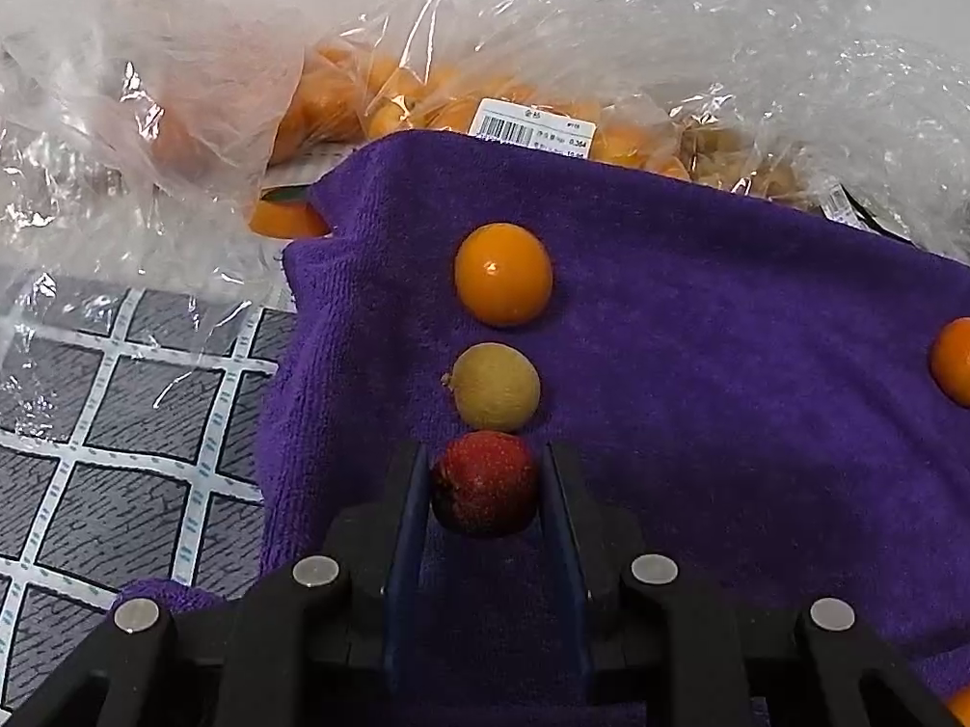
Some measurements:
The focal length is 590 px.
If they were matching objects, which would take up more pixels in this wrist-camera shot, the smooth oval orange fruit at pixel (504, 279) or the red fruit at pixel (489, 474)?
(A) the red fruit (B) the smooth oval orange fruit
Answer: A
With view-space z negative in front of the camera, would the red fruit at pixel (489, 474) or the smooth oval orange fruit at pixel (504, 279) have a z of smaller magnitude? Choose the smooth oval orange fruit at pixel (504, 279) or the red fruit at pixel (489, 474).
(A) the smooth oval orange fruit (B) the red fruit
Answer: B
